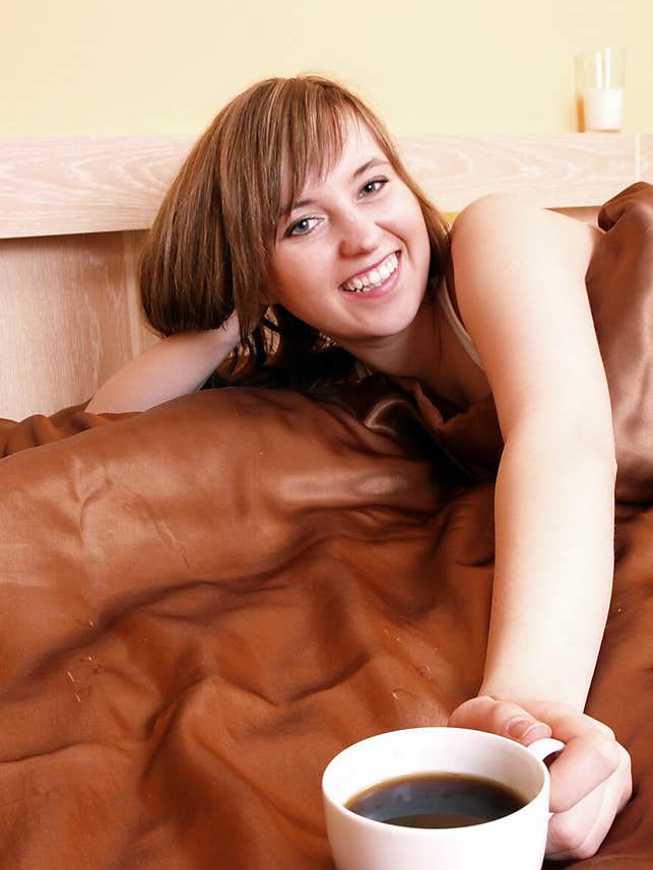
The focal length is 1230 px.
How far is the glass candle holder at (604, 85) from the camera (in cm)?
228.3
